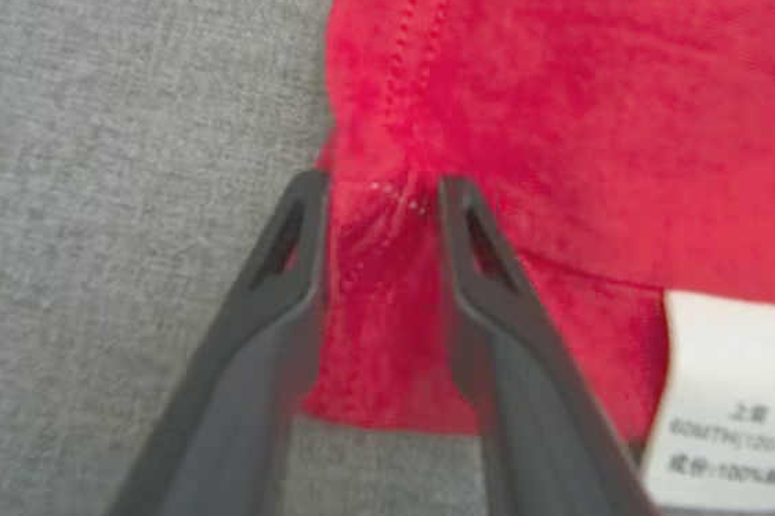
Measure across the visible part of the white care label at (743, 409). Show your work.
Actual size ≈ 3.0 cm
Edge pixels: (728, 511), (759, 304)
Size in the image = √((759 − 728)² + (511 − 304)²) = 209 px
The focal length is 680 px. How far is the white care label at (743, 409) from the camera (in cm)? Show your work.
Depth = focal length × actual size ÷ size in the image = 680 × 3.0 ÷ 209 = 9.8 cm
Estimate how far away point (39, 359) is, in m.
0.09
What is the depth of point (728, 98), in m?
0.10
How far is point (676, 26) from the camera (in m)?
0.10
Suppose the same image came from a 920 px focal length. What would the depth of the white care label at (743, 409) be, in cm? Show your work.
Depth = focal length × actual size ÷ size in the image = 920 × 3.0 ÷ 209 = 13.2 cm
